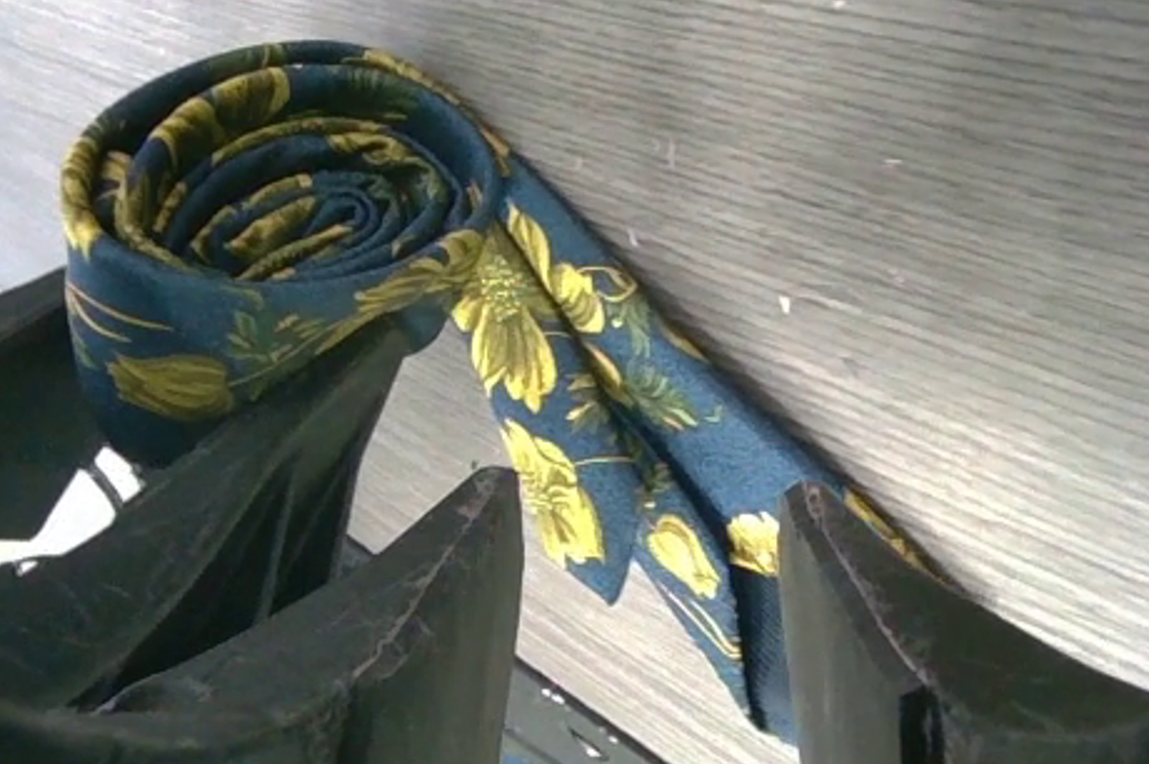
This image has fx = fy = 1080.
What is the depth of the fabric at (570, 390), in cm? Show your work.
True size ≈ 15.2 cm
Opposite edges: (63, 172), (890, 527)
Size in the image = √((890 - 63)² + (527 - 172)²) = 900 px
Depth = focal length · true size / size in the image = 1080 · 15.2 / 900 = 18.2 cm
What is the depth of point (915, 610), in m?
0.095
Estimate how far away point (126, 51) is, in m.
0.311
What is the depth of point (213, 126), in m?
0.195
